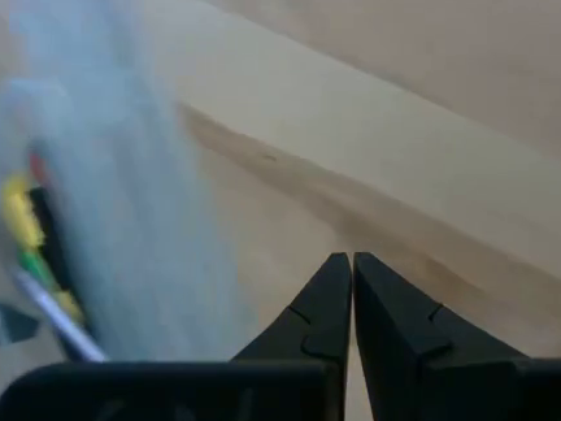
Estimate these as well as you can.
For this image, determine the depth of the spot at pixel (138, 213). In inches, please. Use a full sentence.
The spot at pixel (138, 213) appears at a camera distance of 9.3 inches.
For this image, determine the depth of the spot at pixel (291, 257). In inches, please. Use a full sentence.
The spot at pixel (291, 257) appears at a camera distance of 6.8 inches.
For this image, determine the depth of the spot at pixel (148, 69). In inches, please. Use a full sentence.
The spot at pixel (148, 69) appears at a camera distance of 8.4 inches.
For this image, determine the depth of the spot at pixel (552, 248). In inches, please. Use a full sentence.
The spot at pixel (552, 248) appears at a camera distance of 4.4 inches.
